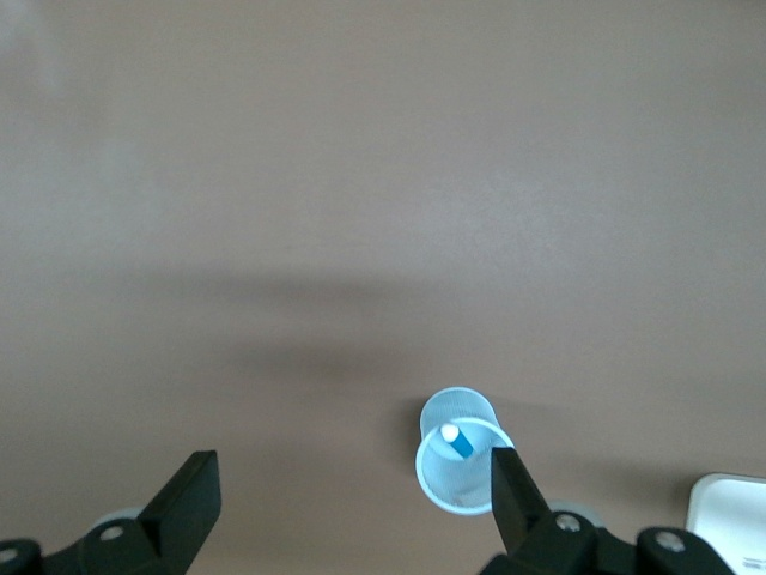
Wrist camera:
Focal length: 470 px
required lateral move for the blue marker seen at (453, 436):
Right
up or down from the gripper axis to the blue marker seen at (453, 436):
Down
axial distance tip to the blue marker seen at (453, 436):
214 millimetres
